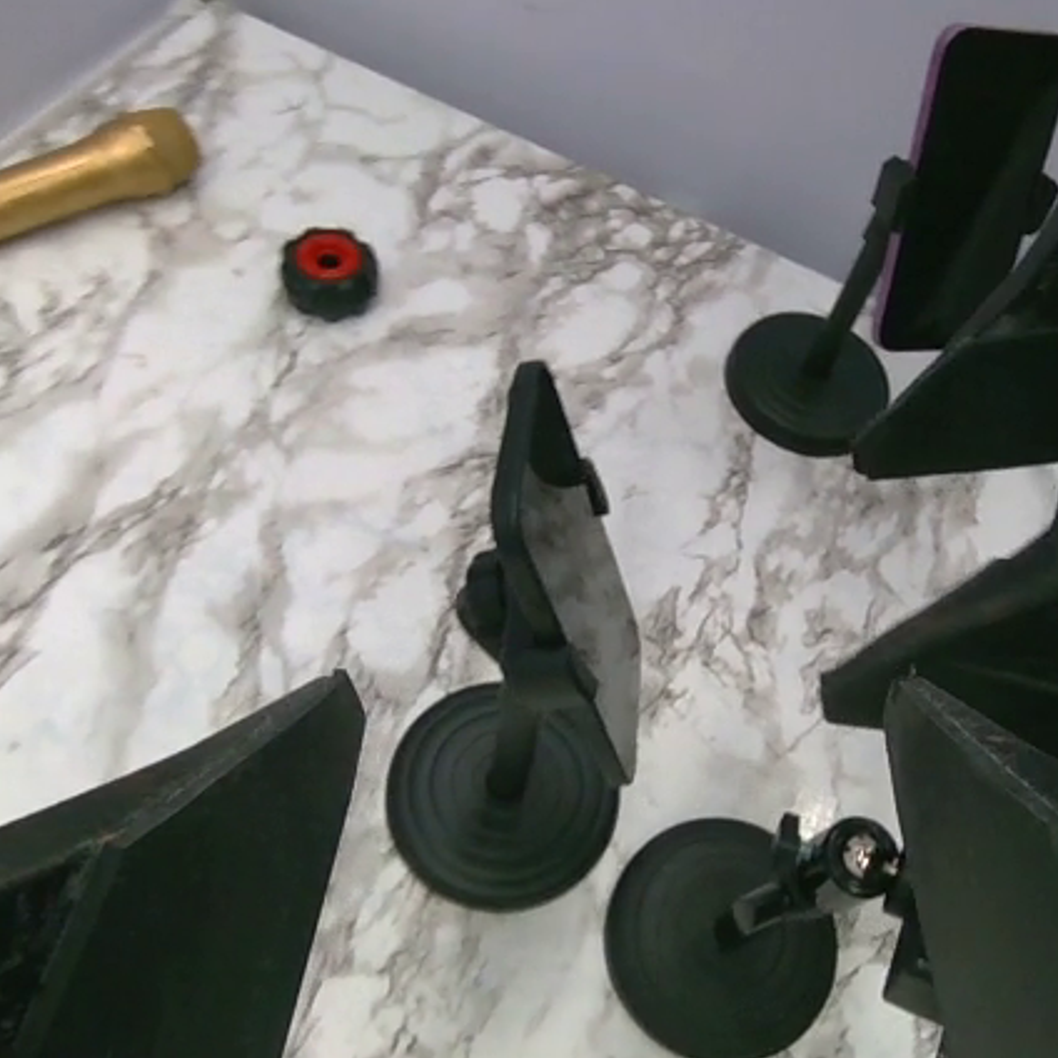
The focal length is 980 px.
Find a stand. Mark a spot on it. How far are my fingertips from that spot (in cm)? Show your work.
Where the fingertips would meet: at (621, 704), depth: about 14.9 cm
Stand: at (719, 956), depth: about 44.8 cm
Forward = object depth - fingertip depth = 44.8 - 14.9 = 29.9 cm
Right of the fingertips: about 3.2 cm
Down from the fingertips: about 15.4 cm
Distance = sqrt(forward^2 + right^2 + down^2) = sqrt(29.9^2 + 3.2^2 + 15.4^2) = 33.8 cm
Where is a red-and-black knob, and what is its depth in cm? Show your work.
Pixel: (325, 268)
Edge pixels: (283, 274), (378, 274)
Span in pixels = 378 - 283 = 95 px
Actual span: about 5.4 cm
Distance from the camera = focal length * actual span / span in pixels = 980 * 5.4 / 95 = 55.7 cm
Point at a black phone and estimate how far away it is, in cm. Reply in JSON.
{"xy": [547, 500], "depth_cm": 27.7}
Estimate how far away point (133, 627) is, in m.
0.481
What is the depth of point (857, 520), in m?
0.609
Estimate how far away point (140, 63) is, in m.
0.672
